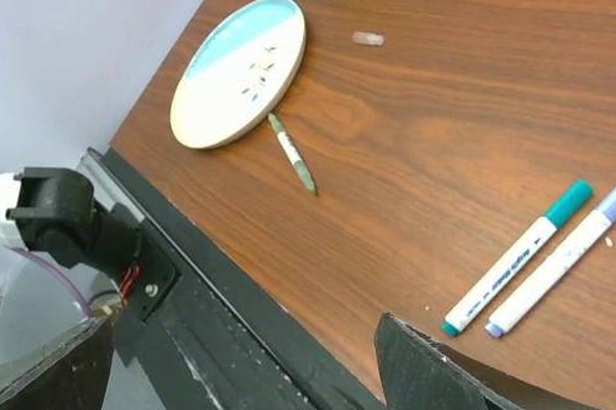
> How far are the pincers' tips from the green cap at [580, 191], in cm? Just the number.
25.9
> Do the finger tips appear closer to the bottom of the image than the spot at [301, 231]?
yes
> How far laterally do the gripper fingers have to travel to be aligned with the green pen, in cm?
right: 4.2
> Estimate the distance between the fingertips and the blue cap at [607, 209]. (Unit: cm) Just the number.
25.3
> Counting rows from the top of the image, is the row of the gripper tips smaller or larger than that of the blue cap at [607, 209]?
larger
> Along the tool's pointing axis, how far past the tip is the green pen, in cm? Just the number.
31.7
